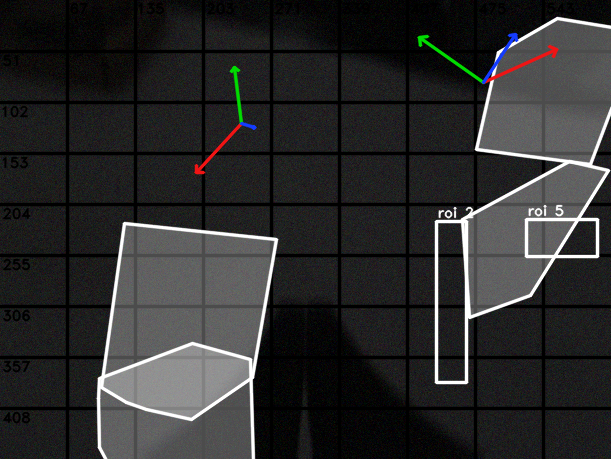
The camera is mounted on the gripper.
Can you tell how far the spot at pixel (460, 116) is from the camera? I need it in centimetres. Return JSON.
{"answer_cm": 48.3}
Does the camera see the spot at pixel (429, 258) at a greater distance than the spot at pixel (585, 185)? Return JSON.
{"answer": false}
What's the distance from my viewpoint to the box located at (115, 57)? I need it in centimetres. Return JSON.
{"answer_cm": 42.0}
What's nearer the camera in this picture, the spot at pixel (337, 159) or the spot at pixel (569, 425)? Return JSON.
{"answer": "spot at pixel (569, 425)"}
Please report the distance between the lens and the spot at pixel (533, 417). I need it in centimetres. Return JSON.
{"answer_cm": 28.7}
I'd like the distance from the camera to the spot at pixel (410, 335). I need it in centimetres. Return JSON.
{"answer_cm": 31.2}
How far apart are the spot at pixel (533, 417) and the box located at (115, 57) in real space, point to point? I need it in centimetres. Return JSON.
{"answer_cm": 42.5}
